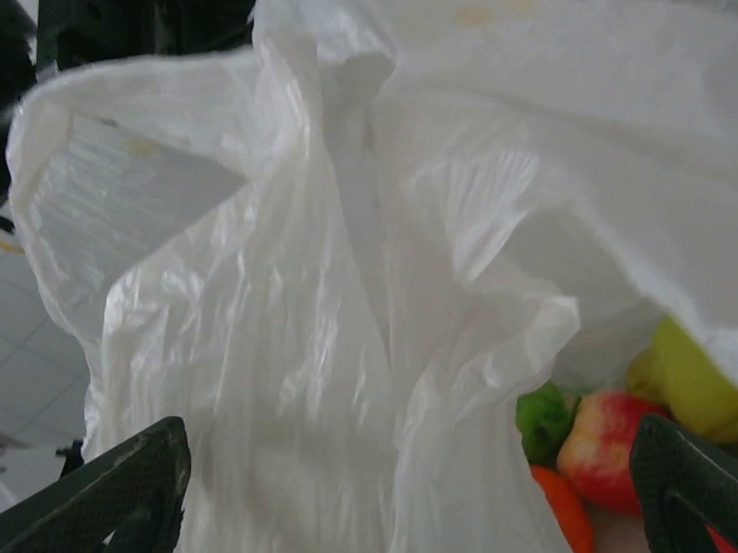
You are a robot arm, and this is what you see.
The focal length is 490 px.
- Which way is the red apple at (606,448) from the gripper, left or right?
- right
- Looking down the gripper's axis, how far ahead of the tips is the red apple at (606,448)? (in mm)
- approx. 108 mm
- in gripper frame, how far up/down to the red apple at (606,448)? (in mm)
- 115 mm down
